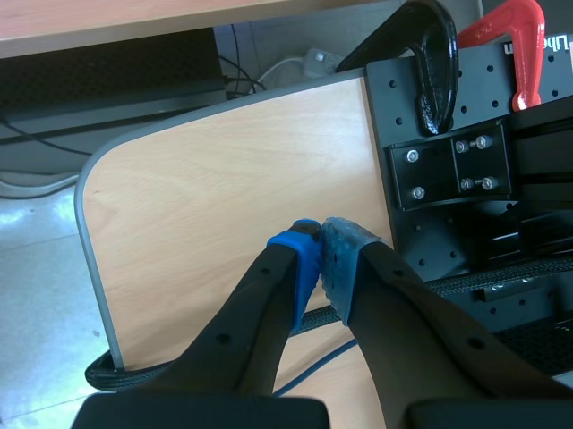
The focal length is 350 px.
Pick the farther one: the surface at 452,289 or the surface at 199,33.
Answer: the surface at 199,33
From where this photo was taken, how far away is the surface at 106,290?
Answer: 11 in
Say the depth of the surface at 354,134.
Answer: 11 in
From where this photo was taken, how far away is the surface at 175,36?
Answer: 17 in
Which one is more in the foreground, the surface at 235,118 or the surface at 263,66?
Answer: the surface at 235,118
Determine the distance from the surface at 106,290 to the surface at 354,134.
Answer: 9 in
